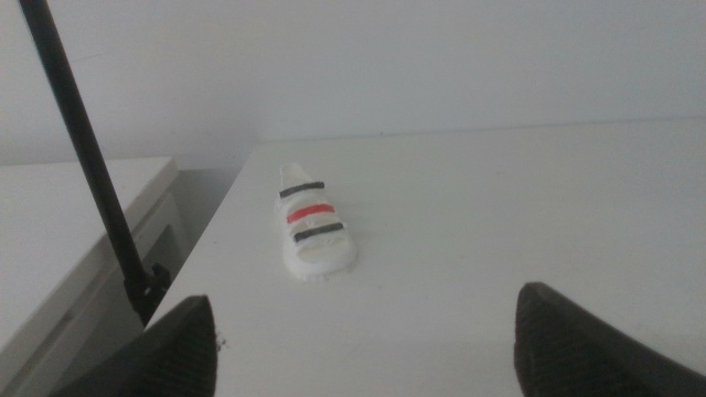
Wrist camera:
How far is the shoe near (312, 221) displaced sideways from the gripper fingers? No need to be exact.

Estimate: 4 centimeters left.

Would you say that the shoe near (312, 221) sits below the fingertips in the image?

No.

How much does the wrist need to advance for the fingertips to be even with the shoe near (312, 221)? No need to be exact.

About 28 centimeters along the axis.

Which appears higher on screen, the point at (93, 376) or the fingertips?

The fingertips are higher in the photo.

